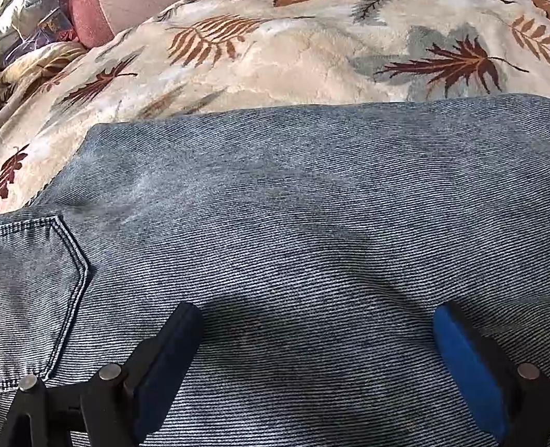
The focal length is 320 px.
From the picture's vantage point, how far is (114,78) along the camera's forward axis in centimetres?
30.8

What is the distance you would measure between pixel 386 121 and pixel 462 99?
0.060 meters

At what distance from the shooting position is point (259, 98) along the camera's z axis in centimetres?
20.9

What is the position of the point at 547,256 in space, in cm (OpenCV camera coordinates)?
(11.3, 1.4, 9.6)

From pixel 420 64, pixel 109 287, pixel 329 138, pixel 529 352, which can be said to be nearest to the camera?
pixel 529 352

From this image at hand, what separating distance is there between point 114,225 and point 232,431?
4.40 inches

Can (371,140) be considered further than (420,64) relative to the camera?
No

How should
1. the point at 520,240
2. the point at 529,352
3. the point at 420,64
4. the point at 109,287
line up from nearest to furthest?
1. the point at 529,352
2. the point at 520,240
3. the point at 109,287
4. the point at 420,64

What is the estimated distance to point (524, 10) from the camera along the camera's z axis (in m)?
0.240

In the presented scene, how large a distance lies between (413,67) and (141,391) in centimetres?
24.4

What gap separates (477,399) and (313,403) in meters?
0.051

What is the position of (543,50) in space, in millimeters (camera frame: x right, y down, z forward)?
(257, -174, 193)

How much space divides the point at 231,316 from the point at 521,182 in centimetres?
14.3

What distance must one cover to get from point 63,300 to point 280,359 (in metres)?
0.112

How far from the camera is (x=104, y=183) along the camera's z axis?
0.176 meters

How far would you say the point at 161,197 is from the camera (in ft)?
0.508

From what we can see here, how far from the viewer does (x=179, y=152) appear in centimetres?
16.9

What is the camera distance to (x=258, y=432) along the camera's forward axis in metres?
0.088

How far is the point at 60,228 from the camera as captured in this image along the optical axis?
0.522 feet

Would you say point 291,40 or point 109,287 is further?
point 291,40

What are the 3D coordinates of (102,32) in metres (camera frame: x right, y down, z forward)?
(-0.349, -0.363, 0.470)

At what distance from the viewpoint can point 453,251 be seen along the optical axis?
0.109 meters

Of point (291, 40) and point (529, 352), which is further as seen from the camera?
point (291, 40)
